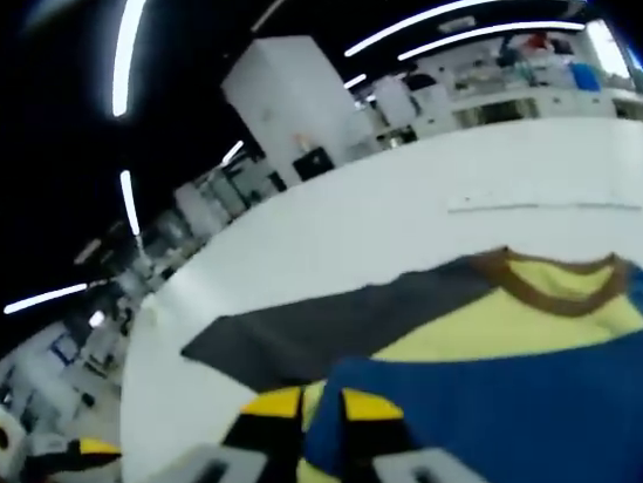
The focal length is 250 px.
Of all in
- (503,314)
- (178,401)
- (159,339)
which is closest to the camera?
(503,314)

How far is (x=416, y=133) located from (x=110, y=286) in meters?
6.009

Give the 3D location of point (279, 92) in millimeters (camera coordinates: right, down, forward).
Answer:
(-454, -1714, 2396)

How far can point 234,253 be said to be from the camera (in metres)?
0.751

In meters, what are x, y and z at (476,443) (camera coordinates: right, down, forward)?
(0.082, 0.099, 0.075)

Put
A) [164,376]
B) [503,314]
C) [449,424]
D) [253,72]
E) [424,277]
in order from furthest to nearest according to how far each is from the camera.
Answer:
[253,72], [164,376], [424,277], [503,314], [449,424]

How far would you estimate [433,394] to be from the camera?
11.5 centimetres

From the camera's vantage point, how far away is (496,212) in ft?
0.753

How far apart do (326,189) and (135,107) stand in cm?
335.5

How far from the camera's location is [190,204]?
463.2 cm

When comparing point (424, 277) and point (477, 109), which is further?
point (477, 109)

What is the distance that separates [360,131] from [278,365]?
2.580 meters

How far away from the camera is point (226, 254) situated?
818 millimetres

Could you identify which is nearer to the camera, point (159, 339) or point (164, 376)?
point (164, 376)

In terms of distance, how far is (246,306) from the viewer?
0.377m

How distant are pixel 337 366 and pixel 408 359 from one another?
5.3cm

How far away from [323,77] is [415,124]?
4.752 ft

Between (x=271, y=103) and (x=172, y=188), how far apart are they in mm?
3243

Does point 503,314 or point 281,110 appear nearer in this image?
point 503,314

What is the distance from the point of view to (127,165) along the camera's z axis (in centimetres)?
319.7

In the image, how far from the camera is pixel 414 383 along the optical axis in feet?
0.423

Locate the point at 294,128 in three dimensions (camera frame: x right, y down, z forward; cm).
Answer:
(-29.3, -129.8, 258.8)

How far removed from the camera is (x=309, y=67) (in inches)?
98.65
